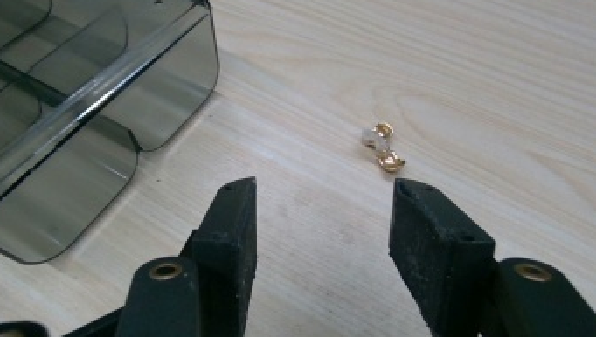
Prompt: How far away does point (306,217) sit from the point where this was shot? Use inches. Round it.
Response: approx. 6 inches

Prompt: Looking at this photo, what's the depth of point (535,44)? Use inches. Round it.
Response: approx. 9 inches

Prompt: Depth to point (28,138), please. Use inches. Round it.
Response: approx. 5 inches

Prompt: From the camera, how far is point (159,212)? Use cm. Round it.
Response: approx. 16 centimeters

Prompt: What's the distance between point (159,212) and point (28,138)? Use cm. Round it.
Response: approx. 6 centimeters

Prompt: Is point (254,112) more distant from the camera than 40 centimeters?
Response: no

